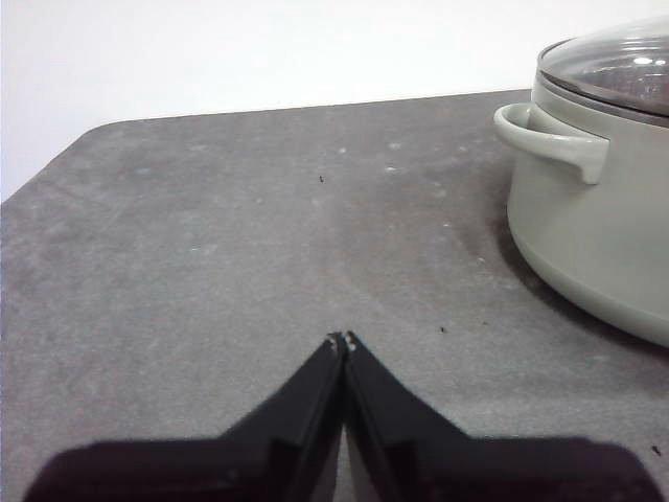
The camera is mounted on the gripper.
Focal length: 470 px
Estimate depth: the pot located at 597,231.
Answer:
10.3 in
How much farther away does the surface at 505,64 sit than the surface at 537,275?
Answer:
15.9 in
Need depth of the surface at 445,107 from the camera.
Answer:
27.6 in
nearer the camera? the surface at 100,77 or the surface at 491,238
Answer:
The surface at 491,238
Tell me how far into the scene the surface at 239,456 sits, measured from the camera.
Answer:
2.2 in
